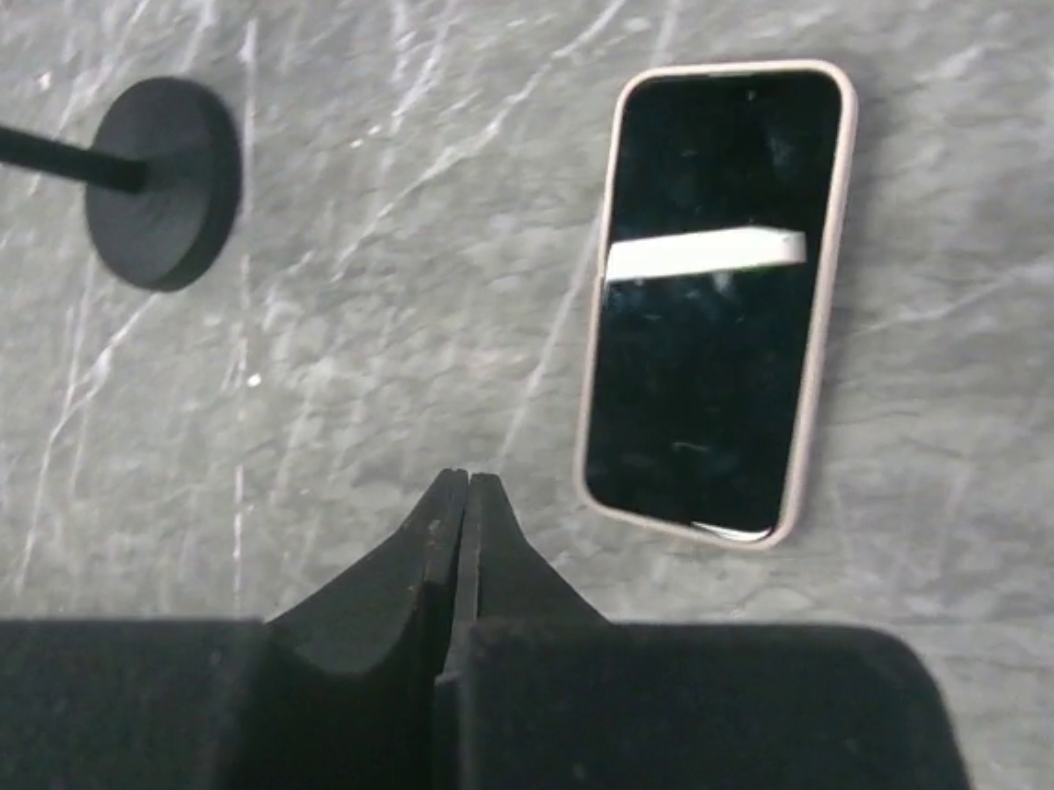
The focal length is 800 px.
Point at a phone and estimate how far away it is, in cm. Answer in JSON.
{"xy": [726, 190], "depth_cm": 25.7}
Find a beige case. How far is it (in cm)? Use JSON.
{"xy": [751, 542], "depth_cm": 25.1}
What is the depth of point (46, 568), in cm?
47.1
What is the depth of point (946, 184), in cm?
23.5
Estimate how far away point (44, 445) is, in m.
0.47
